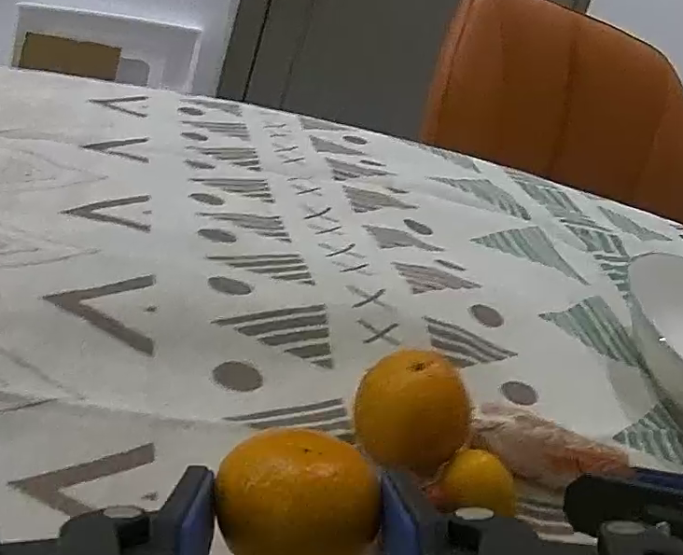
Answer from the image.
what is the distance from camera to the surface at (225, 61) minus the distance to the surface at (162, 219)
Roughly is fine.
~1.33 m
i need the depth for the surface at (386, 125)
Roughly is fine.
~1.81 m
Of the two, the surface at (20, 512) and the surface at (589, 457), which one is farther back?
The surface at (589, 457)
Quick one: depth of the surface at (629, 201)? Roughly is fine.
~0.91 m
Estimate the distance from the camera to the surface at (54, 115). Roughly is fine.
~0.41 m
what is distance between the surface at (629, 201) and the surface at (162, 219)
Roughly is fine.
~0.77 m
